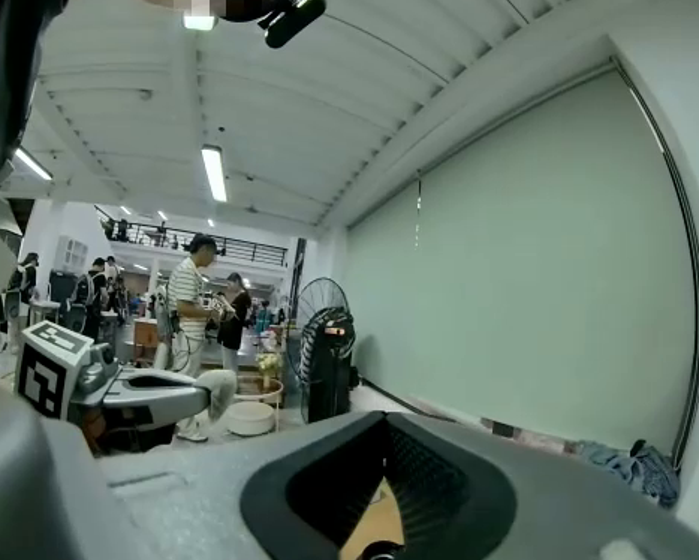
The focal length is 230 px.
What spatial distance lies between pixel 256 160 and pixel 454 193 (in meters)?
2.31

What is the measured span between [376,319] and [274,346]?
159.5 cm

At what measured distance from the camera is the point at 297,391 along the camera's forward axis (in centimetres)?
274.4

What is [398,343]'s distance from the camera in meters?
1.87

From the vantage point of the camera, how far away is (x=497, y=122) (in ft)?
3.85

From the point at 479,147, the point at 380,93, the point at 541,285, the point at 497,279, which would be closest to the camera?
the point at 541,285

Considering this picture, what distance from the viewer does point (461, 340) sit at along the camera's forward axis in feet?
4.14

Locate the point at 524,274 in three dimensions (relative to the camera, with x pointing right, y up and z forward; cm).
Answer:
(89.3, 4.4, 95.3)

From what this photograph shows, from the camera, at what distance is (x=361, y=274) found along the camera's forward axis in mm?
2803

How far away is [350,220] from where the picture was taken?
10.697 feet

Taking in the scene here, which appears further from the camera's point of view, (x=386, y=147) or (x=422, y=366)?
(x=386, y=147)

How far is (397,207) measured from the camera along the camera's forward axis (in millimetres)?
2263

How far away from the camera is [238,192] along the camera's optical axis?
3313mm

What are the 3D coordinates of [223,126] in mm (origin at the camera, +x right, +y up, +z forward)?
(-1325, 1566, 2021)

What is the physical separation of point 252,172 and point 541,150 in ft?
10.09

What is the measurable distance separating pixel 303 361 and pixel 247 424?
77.2cm

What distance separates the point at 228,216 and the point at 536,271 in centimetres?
439.8

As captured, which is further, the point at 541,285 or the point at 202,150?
the point at 202,150

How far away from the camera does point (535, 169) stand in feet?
3.09

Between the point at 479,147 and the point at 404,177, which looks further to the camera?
the point at 404,177

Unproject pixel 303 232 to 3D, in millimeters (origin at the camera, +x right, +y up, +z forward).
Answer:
(-867, 875, 4230)

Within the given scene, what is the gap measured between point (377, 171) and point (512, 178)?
1397 mm

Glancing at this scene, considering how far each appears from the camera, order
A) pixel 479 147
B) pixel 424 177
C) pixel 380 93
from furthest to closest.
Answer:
pixel 424 177, pixel 380 93, pixel 479 147
